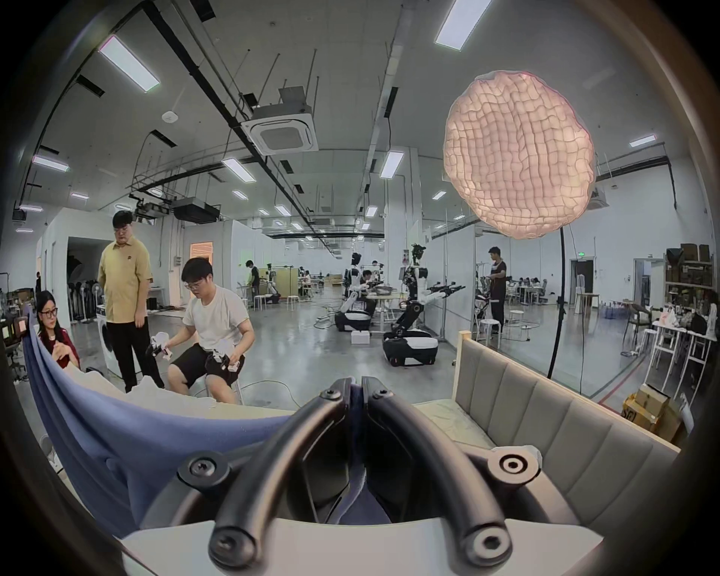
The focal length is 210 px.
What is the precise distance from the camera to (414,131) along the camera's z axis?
4.477 meters

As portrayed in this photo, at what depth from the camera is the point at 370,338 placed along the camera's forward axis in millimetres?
3662

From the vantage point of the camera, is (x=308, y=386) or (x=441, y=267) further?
(x=441, y=267)

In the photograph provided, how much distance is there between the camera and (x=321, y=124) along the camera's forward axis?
14.060 feet

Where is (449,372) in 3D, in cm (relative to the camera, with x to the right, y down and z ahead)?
(105.3, 98.8, 226.0)

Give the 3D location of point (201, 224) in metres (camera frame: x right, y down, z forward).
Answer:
(-5.486, -2.231, 5.825)

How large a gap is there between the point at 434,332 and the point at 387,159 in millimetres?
3425

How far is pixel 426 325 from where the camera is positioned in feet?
13.599

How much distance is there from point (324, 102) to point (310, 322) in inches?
199.62

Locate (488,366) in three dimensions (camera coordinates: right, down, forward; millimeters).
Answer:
(525, 319, 739)

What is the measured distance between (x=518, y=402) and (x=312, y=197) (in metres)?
7.789

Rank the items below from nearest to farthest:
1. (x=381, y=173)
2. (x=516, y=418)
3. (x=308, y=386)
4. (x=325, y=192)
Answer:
(x=516, y=418)
(x=308, y=386)
(x=381, y=173)
(x=325, y=192)

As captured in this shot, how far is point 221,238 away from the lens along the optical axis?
592.1 centimetres

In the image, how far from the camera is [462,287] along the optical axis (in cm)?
241.6

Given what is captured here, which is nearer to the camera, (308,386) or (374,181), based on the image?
(308,386)

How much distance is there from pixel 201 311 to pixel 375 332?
302.0cm

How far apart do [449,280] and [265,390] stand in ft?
9.556

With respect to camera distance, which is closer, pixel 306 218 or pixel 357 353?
pixel 357 353

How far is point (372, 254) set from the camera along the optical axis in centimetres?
695.9

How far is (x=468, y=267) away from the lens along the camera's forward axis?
247.4cm

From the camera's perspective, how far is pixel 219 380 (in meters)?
0.997

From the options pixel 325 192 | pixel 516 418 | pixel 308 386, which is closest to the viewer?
pixel 516 418

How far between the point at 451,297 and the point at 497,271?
1.344 meters
